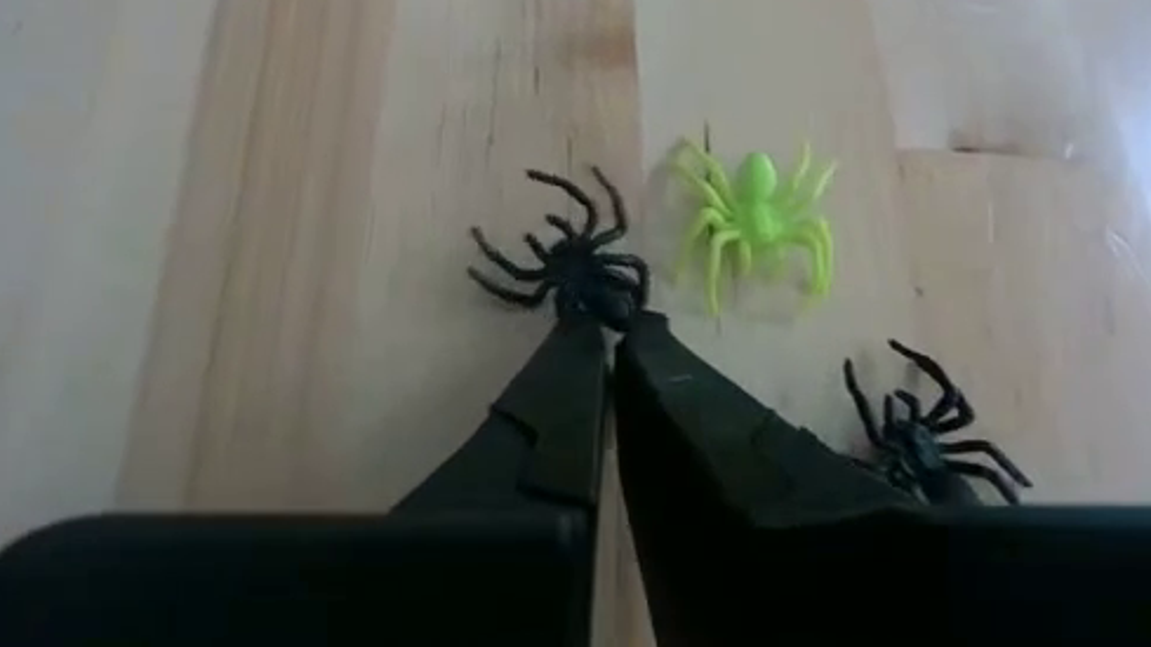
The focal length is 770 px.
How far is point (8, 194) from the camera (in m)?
0.115
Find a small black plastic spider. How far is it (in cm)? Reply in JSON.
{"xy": [596, 290], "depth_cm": 11.6}
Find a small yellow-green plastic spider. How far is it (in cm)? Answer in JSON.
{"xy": [759, 219], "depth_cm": 11.8}
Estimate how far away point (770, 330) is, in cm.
11.6
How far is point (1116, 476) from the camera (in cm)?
11.1
